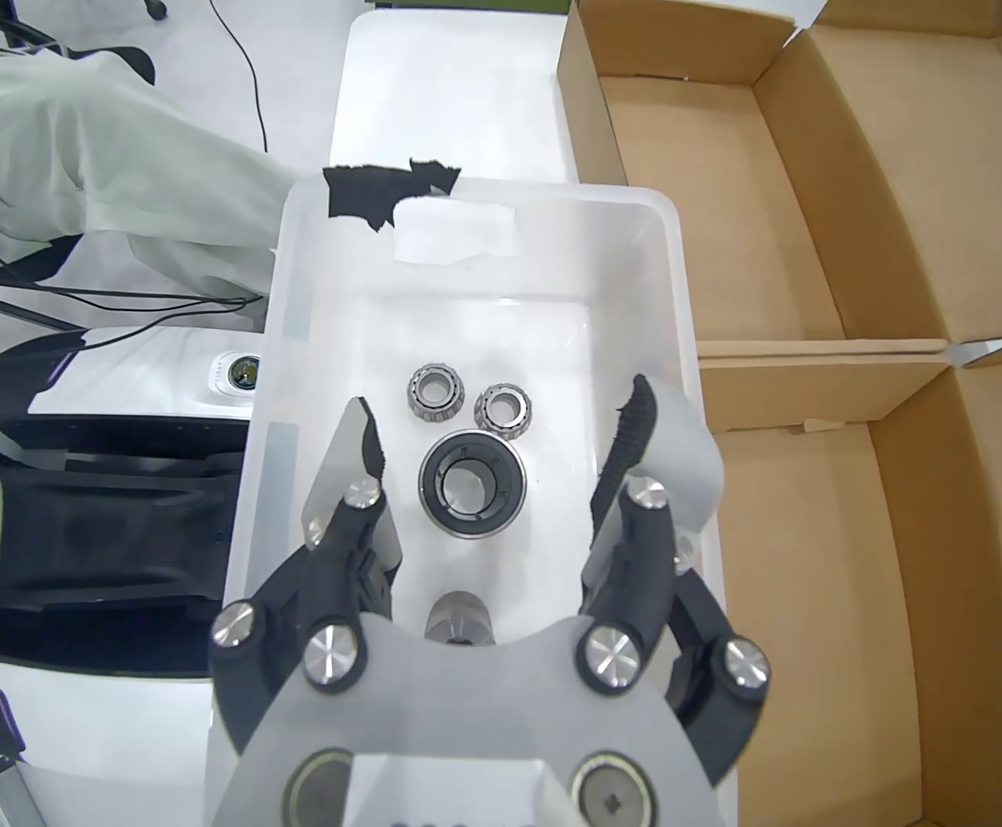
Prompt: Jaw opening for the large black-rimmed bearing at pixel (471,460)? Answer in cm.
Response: Around 5.1 cm

